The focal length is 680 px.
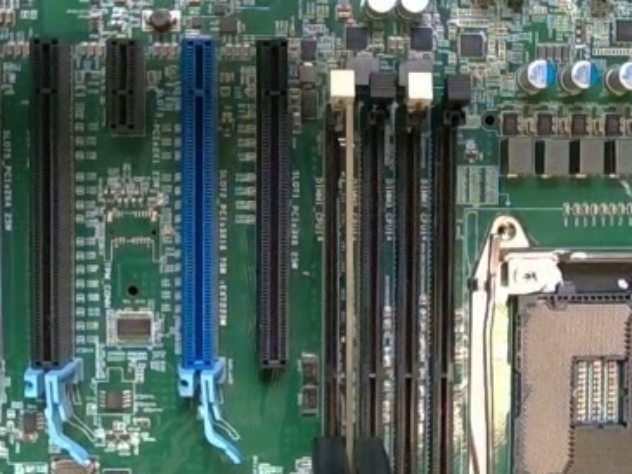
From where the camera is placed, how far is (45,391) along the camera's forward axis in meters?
0.184

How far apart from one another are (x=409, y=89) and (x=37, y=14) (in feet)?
0.352

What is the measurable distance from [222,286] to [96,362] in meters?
0.043

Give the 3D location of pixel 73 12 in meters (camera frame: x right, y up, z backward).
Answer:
(-0.069, 0.064, -0.189)

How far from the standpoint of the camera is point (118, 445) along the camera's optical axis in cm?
19.9

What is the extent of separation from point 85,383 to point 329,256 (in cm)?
7.9

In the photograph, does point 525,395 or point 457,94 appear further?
point 525,395

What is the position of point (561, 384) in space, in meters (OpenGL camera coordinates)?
(0.073, -0.044, -0.205)

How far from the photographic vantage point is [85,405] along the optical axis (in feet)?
0.648

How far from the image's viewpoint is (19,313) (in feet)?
0.636

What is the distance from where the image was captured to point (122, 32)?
7.51 inches

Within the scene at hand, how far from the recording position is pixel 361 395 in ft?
0.660

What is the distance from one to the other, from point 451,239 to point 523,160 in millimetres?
31

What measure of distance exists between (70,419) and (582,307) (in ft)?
0.503

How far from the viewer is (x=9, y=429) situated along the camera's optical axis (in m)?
0.196

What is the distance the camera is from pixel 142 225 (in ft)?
0.640

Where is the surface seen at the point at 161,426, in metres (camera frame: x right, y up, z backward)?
(-0.045, -0.055, -0.199)

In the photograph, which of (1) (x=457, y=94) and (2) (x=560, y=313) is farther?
(2) (x=560, y=313)

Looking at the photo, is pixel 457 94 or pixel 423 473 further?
pixel 423 473

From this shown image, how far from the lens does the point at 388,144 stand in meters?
0.197

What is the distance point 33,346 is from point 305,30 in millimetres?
119
